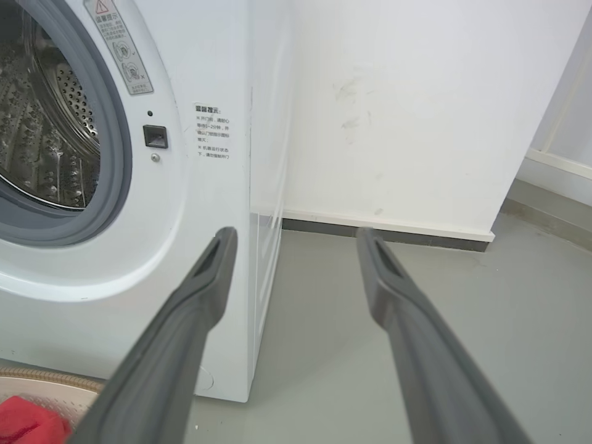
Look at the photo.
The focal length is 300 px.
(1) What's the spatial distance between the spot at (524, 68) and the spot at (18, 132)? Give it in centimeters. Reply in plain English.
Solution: The estimated distance from the spot at (18, 132) to the spot at (524, 68) is 116.2 cm.
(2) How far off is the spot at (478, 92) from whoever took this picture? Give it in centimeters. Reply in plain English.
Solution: The spot at (478, 92) has a depth from the camera of 77.7 cm.
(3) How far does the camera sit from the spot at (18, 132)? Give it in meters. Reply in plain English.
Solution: The range from the camera to the spot at (18, 132) is 0.597 m.
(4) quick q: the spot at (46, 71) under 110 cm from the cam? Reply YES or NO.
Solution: YES.
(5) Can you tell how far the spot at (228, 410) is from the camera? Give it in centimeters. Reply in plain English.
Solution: Measured from the camera, the spot at (228, 410) is 53.5 cm away.
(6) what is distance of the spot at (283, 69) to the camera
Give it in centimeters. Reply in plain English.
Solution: The spot at (283, 69) is at a depth of 46.5 cm.
